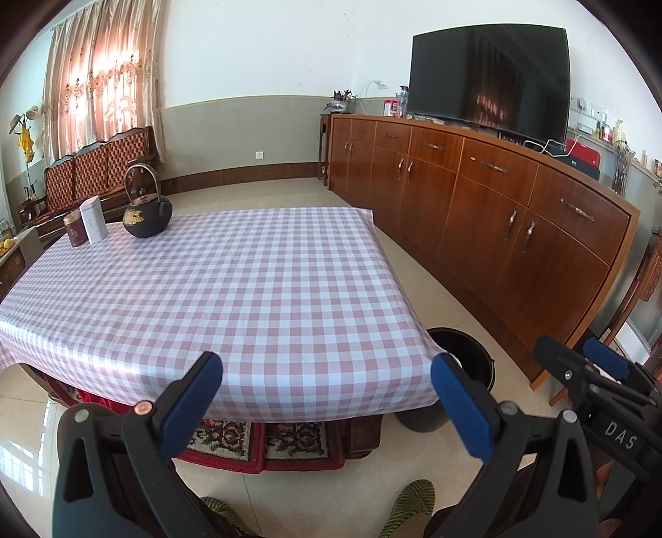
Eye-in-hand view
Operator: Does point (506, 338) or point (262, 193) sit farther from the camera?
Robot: Point (262, 193) is further.
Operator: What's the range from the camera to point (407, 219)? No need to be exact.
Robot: 5 feet or so.
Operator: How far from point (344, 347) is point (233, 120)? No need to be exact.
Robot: They're about 9 feet apart.
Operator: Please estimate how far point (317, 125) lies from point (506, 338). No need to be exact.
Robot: roughly 9 feet
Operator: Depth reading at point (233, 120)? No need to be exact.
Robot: It's roughly 7 feet from the lens.
